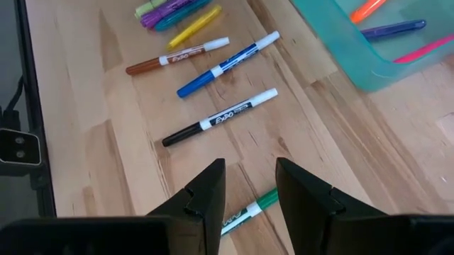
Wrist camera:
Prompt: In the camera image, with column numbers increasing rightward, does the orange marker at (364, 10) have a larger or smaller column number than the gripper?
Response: Larger

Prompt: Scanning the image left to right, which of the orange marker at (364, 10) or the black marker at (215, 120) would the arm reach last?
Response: The orange marker

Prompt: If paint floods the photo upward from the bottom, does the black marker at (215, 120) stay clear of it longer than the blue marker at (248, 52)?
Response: No

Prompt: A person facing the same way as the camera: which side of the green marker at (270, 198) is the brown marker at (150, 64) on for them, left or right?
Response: Left

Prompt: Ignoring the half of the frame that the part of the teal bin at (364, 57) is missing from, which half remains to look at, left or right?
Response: Right

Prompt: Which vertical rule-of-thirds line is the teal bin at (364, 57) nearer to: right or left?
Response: Right

